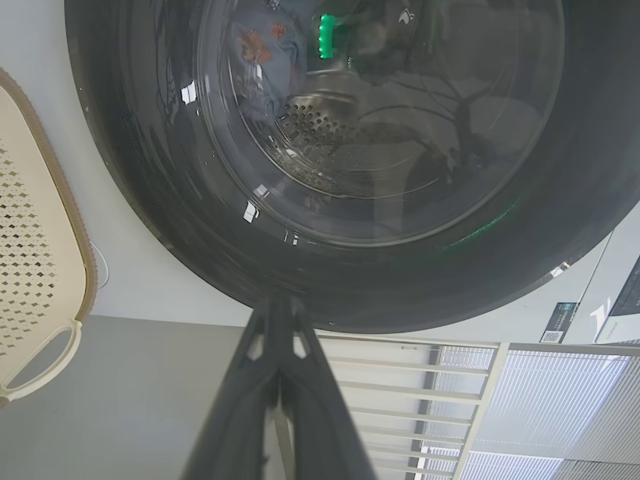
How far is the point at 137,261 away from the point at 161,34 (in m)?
0.272

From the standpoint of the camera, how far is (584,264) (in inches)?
15.20

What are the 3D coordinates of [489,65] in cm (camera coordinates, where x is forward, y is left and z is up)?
(30.9, -13.4, 13.8)

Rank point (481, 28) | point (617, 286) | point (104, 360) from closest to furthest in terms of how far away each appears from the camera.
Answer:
point (481, 28), point (617, 286), point (104, 360)

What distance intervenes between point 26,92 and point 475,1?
403 millimetres

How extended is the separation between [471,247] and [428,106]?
0.131 m

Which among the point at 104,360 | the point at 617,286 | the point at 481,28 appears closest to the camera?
the point at 481,28

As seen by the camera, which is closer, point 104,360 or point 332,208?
point 332,208

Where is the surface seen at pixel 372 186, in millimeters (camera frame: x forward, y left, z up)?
(381, -52, 53)

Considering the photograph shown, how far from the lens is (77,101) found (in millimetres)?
340

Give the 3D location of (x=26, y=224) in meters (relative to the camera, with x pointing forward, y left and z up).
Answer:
(0.395, 0.327, 0.017)

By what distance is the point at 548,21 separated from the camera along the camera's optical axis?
0.277m

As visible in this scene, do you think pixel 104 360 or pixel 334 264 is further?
pixel 104 360

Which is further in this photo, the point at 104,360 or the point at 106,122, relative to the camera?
the point at 104,360

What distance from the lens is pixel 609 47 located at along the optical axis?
0.259 meters

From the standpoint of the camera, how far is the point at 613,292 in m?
0.406

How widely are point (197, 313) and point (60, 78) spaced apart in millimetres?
305

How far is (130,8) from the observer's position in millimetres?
262

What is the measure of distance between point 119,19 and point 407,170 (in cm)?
27.0

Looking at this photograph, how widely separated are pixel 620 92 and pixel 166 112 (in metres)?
0.334

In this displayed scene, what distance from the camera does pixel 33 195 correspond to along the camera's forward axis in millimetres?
380

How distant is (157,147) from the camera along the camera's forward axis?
0.317 meters

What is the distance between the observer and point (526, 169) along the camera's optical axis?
32.1 cm
